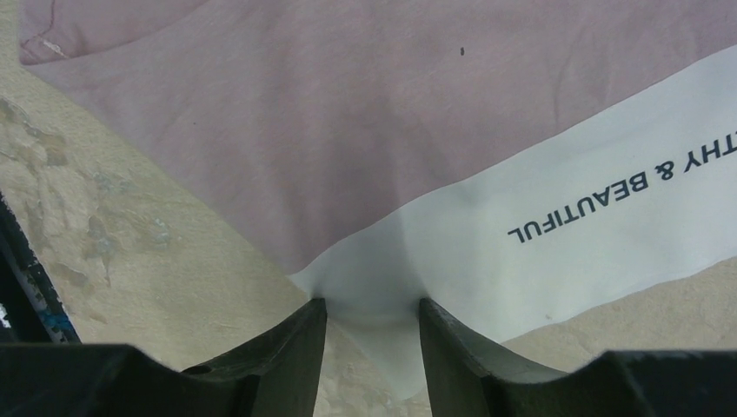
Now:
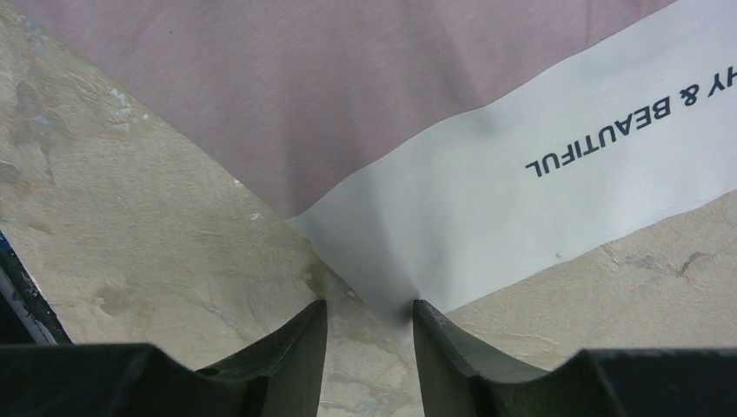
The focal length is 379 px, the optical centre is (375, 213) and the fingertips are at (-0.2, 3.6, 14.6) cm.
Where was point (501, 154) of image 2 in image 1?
[483, 222]
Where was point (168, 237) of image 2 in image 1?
[194, 328]
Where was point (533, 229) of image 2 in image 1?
[521, 291]
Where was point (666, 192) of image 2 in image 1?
[654, 259]
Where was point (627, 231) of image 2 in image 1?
[618, 295]
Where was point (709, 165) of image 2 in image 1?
[696, 232]
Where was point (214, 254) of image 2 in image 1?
[231, 342]
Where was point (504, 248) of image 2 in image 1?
[493, 309]
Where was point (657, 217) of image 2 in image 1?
[648, 283]
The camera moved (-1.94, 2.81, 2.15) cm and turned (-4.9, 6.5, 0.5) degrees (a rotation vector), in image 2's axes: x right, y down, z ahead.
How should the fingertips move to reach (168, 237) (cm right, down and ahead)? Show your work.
In image 1: (194, 328)
Lens distortion: small
Corrected for the turn = (194, 328) rotated by (4.9, -6.5, -0.5) degrees = (144, 301)
Disparity in y = 301 - 237 = 64 px
Pixels from centre = 301 - 213 = 88 px
Depth = (focal length · move down - pixels from centre · move ahead) / disparity = (379 · 2.81 - 88 · 2.15) / 64 = (1064.99 - 189.2) / 64 = 875.79 / 64 = 13.7 cm
Right of the camera = (x - centre x) · depth / focal length = (168 - 375) · 13.7 / 379 = -7.5 cm
Down from the camera = (y - centre y) · depth / focal length = (237 - 213) · 13.7 / 379 = 0.9 cm
From the fingertips = (right, down, depth) - fingertips = (-7.5, 0.9, 13.7) - (-0.2, 3.6, 14.6) = (-7.3, -2.7, -0.9) cm
Between the fingers? no
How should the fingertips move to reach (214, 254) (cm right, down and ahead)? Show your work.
In image 1: (231, 342)
Lens distortion: small
Corrected for the turn = (231, 342) rotated by (4.9, -6.5, -0.5) degrees = (185, 314)
Disparity in y = 314 - 254 = 60 px
Pixels from centre = 314 - 213 = 101 px
Depth = (focal length · move down - pixels from centre · move ahead) / disparity = (379 · 2.81 - 101 · 2.15) / 60 = (1064.99 - 217.15) / 60 = 847.84 / 60 = 14.1 cm
Right of the camera = (x - centre x) · depth / focal length = (214 - 375) · 14.1 / 379 = -6.0 cm
Down from the camera = (y - centre y) · depth / focal length = (254 - 213) · 14.1 / 379 = 1.5 cm
From the fingertips = (right, down, depth) - fingertips = (-6.0, 1.5, 14.1) - (-0.2, 3.6, 14.6) = (-5.8, -2.1, -0.5) cm
Between the fingers? no
